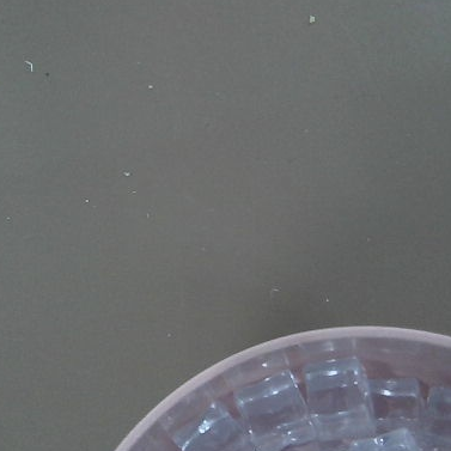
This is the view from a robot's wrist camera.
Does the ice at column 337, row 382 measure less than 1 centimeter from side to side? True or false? false
